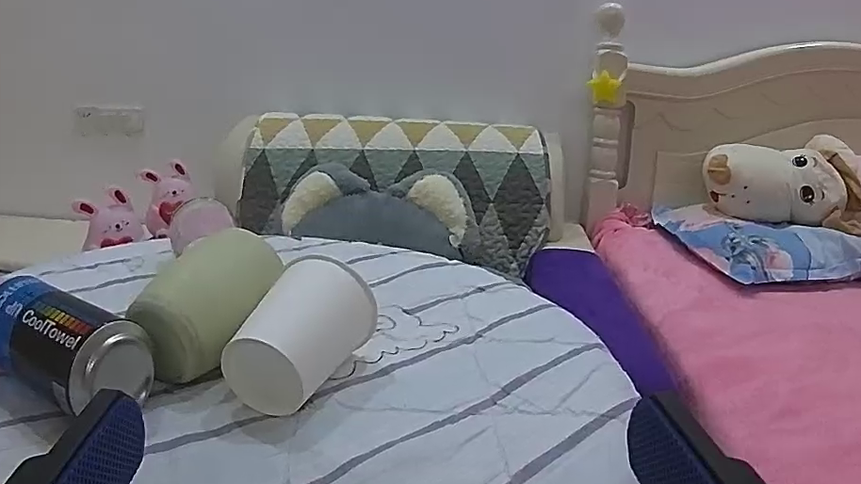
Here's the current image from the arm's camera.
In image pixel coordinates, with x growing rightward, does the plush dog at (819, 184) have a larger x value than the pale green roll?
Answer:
yes
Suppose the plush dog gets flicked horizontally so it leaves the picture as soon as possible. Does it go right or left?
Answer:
right
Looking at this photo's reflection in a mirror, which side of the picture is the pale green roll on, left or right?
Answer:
right
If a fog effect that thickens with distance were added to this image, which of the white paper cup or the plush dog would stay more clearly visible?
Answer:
the white paper cup
